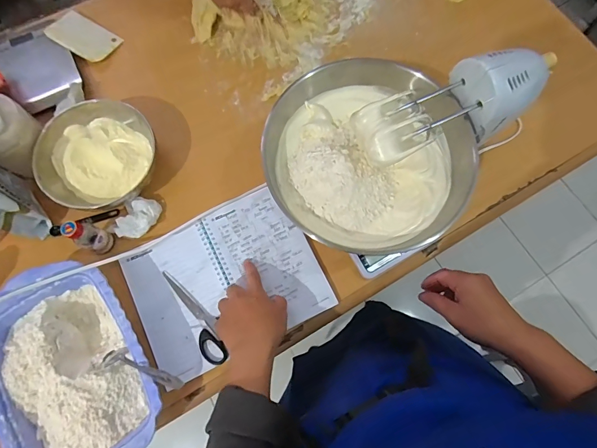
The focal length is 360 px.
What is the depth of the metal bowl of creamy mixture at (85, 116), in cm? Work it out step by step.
Edges: (32, 154), (154, 154)
Actual span ≈ 19.1 cm
Span in the image = 154 - 32 = 122 px
Depth = focal length × actual span / span in the image = 360 × 19.1 / 122 = 56.4 cm
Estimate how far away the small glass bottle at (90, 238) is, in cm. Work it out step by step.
Edges: (60, 226), (113, 245)
Actual span ≈ 8.0 cm
Span in the image = √((113 - 60)² + (245 - 226)²) = 56 px
Depth = focal length × actual span / span in the image = 360 × 8.0 / 56 = 51.4 cm
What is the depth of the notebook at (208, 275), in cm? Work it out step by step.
Edges: (143, 328), (309, 243)
Actual span ≈ 27.7 cm
Span in the image = √((309 - 143)² + (328 - 243)²) = 186 px
Depth = focal length × actual span / span in the image = 360 × 27.7 / 186 = 53.6 cm
